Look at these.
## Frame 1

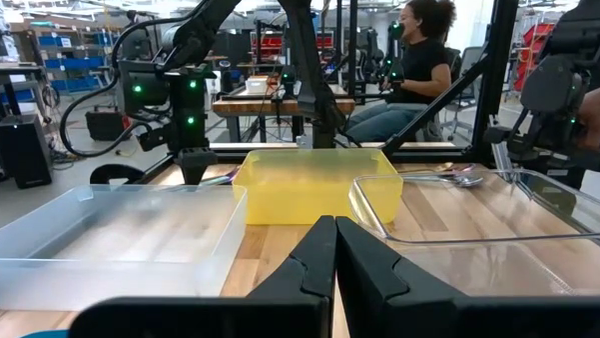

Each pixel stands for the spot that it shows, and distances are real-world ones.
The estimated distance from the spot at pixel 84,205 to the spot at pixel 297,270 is 20.7 in.
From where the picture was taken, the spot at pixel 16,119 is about 116.5 in away.
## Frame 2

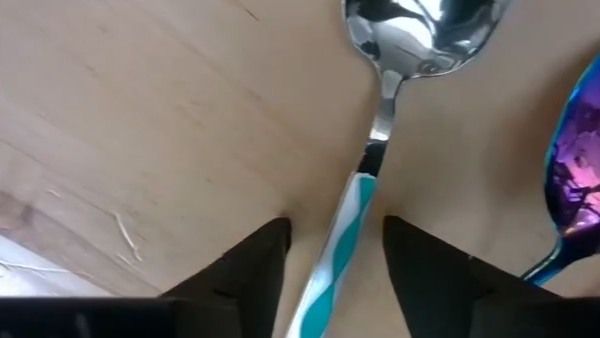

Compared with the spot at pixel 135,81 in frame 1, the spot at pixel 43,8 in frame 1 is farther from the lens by 151.3 in.
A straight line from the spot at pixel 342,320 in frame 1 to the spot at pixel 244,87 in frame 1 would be 87.2 in long.
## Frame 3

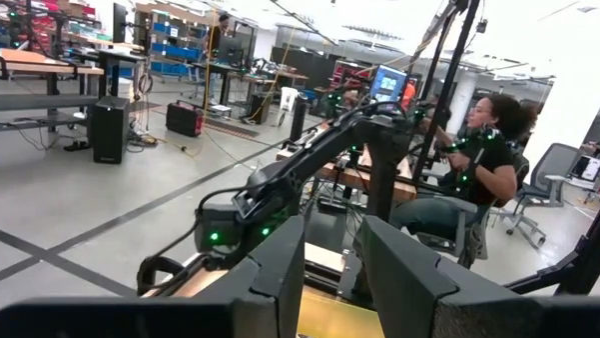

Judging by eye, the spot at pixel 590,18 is 160.0 in from the camera.
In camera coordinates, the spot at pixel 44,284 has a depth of 66.3 in.
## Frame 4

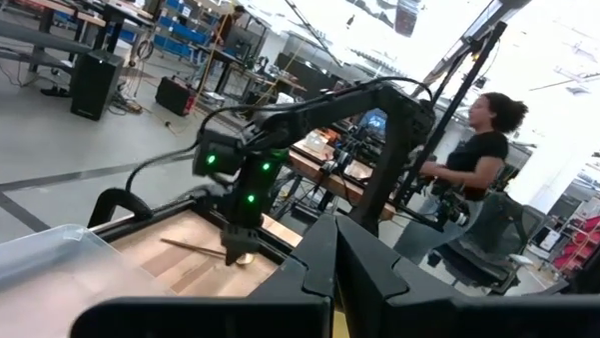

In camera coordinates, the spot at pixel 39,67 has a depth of 140.6 in.
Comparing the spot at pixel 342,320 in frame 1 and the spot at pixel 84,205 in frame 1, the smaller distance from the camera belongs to the spot at pixel 342,320 in frame 1.
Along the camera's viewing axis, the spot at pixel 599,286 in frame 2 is 4.4 in out.
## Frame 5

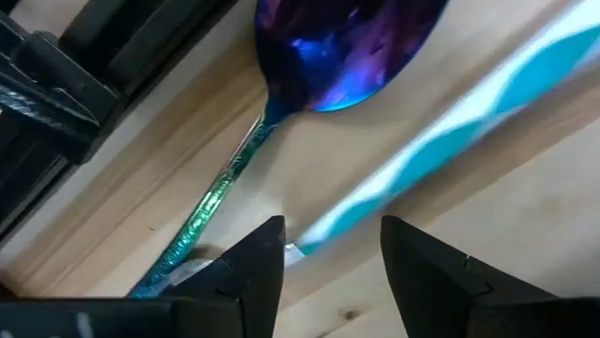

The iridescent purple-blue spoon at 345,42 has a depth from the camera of 3.3 in.
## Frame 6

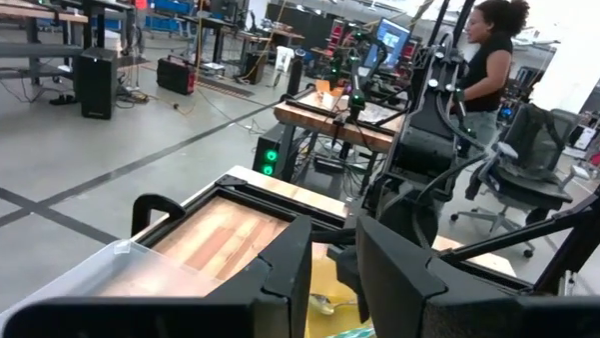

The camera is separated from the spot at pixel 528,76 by 177.5 in.
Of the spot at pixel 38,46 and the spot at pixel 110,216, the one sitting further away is the spot at pixel 38,46.
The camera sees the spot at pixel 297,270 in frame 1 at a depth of 2.6 in.
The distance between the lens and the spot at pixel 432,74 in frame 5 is 3.5 in.
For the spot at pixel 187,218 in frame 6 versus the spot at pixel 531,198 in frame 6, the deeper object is the spot at pixel 531,198 in frame 6.
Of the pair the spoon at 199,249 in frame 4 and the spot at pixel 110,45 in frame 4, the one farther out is the spot at pixel 110,45 in frame 4.
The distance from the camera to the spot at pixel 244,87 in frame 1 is 92.7 in.
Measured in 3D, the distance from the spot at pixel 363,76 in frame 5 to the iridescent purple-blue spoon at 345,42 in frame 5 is 0.4 in.
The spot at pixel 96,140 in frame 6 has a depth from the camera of 110.8 in.
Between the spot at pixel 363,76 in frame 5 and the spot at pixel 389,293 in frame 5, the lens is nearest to the spot at pixel 363,76 in frame 5.
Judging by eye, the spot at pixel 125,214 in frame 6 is 79.2 in from the camera.
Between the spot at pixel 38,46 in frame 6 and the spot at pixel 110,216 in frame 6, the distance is 87.4 in.
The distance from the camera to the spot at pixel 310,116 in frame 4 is 20.0 in.
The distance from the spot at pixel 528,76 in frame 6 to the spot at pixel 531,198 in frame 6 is 115.3 in.
